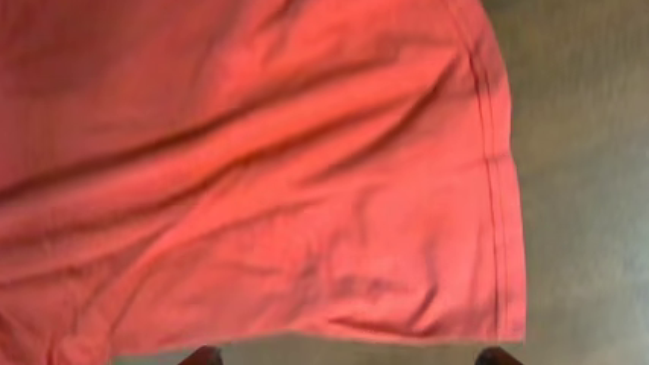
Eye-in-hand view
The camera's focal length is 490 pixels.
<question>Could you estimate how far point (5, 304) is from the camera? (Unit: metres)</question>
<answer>0.456 metres.</answer>
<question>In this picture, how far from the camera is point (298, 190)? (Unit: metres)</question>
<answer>0.357 metres.</answer>
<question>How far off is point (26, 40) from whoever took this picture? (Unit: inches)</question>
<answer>16.6 inches.</answer>
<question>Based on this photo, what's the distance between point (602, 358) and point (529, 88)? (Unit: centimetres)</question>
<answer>17.7 centimetres.</answer>
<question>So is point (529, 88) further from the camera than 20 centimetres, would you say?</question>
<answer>Yes.</answer>
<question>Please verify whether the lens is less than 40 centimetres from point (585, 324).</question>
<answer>Yes.</answer>
